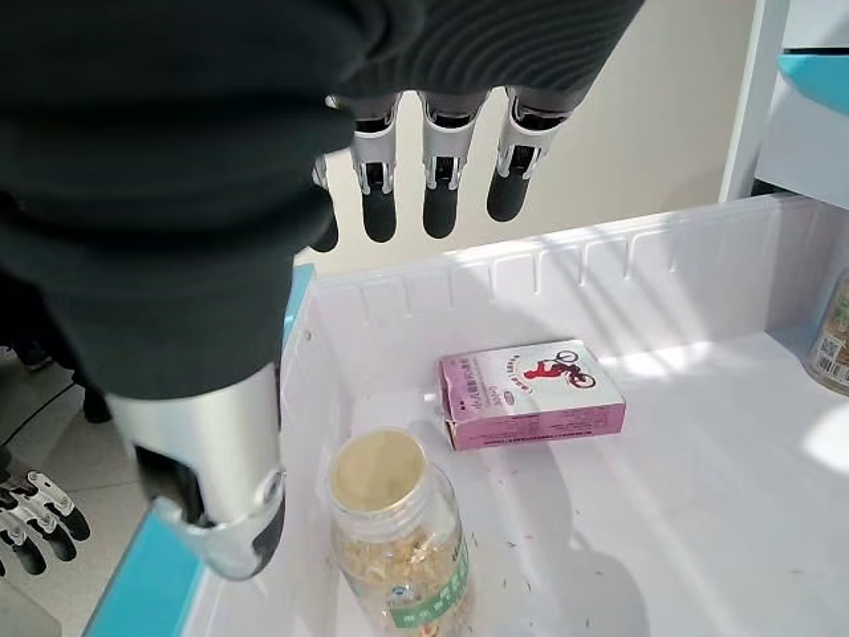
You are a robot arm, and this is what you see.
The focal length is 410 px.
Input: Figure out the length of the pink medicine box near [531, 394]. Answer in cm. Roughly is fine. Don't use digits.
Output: eleven centimetres
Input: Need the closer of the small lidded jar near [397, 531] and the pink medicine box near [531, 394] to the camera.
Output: the small lidded jar
